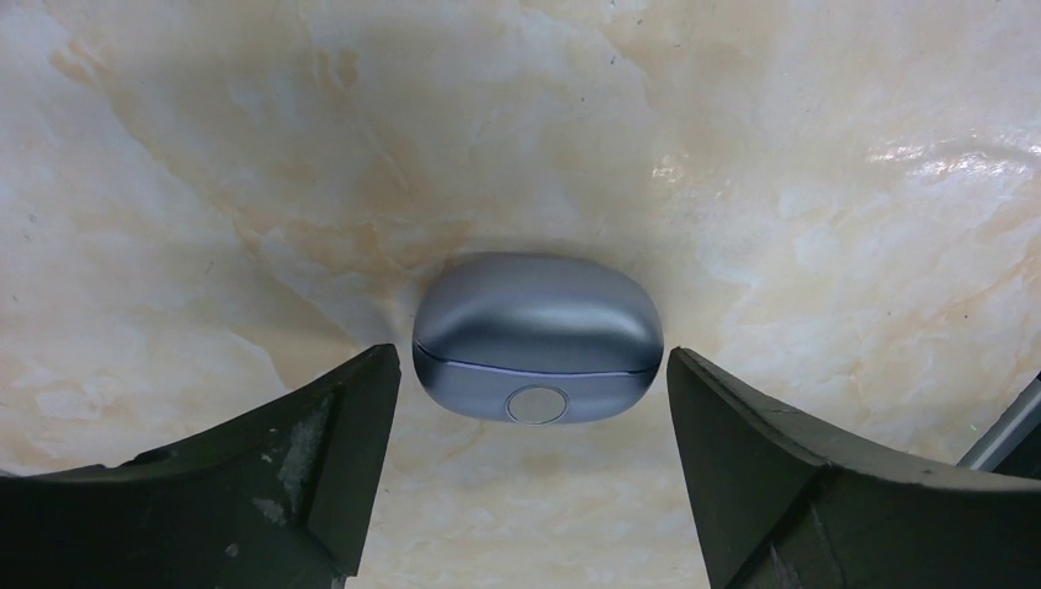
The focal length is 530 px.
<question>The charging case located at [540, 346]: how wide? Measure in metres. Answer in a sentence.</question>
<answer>Side to side, the width of the charging case located at [540, 346] is about 0.043 metres.</answer>
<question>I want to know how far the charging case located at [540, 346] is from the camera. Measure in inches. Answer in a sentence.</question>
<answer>The depth of the charging case located at [540, 346] is 4.9 inches.</answer>
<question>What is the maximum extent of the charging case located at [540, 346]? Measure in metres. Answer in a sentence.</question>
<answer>The true length of the charging case located at [540, 346], not its pixel size, is 0.061 metres.</answer>
